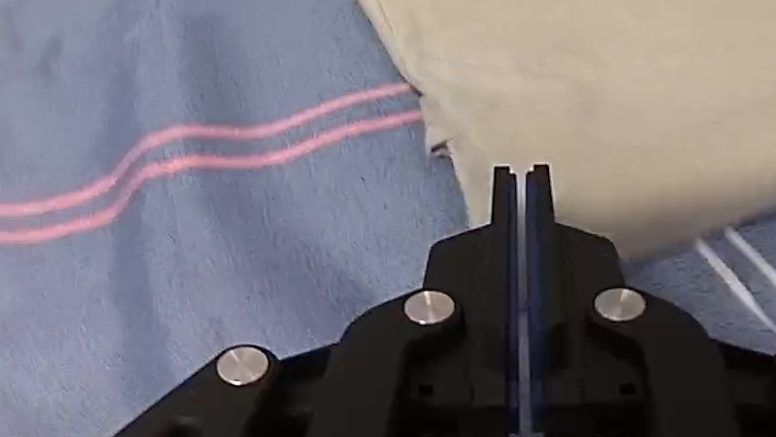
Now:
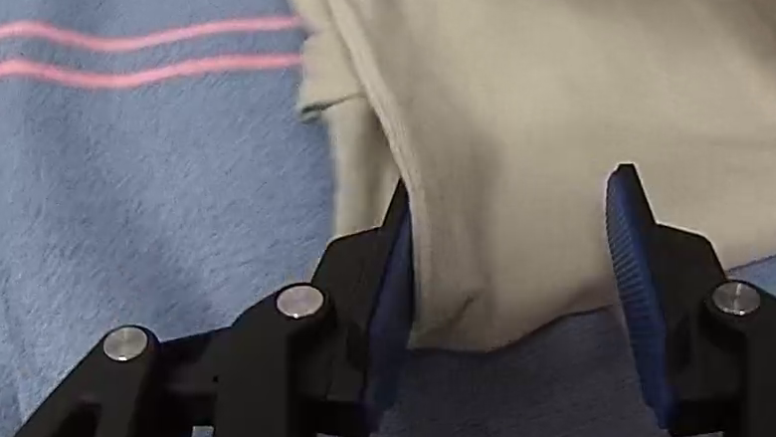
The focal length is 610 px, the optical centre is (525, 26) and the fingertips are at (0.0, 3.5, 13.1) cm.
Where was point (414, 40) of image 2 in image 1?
[508, 79]
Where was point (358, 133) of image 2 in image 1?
[476, 158]
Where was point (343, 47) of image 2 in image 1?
[453, 95]
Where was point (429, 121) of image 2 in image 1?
[535, 135]
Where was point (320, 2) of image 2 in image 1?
[425, 64]
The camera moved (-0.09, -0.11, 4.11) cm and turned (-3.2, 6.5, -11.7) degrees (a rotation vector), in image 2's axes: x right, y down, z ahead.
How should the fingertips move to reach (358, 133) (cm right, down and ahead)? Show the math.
In image 1: (476, 158)
Lens distortion: too large to triangulate
Depth ≈ 14.3 cm
Right of the camera ≈ -4.1 cm
Down from the camera ≈ 2.6 cm
From the fingertips = (right, down, depth) − fingertips = (-4.1, 2.6, 14.3) − (0.0, 3.5, 13.1) = (-4.1, -0.9, 1.2) cm
Between the fingers? maybe
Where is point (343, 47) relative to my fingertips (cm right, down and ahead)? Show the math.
In image 1: (453, 95)
Lens distortion: too large to triangulate
Depth ≈ 15.9 cm
Right of the camera ≈ -4.9 cm
Down from the camera ≈ 0.6 cm
From the fingertips = (right, down, depth) − fingertips = (-4.9, 0.6, 15.9) − (0.0, 3.5, 13.1) = (-4.9, -2.9, 2.8) cm
Between the fingers? no
